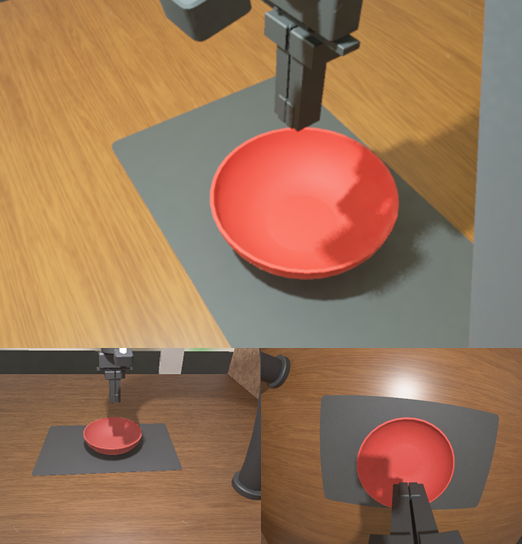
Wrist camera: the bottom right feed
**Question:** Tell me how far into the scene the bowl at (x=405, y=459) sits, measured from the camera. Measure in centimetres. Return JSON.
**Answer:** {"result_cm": 29.2}

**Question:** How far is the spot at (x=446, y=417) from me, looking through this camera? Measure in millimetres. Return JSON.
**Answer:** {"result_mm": 275}

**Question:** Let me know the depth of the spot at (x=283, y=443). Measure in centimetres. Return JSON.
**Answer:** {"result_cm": 30.0}

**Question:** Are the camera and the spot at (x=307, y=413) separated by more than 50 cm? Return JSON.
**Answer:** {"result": false}

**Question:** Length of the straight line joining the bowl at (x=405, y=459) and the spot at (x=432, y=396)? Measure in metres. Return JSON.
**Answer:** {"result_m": 0.141}

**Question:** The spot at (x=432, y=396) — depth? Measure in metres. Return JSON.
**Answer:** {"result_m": 0.268}

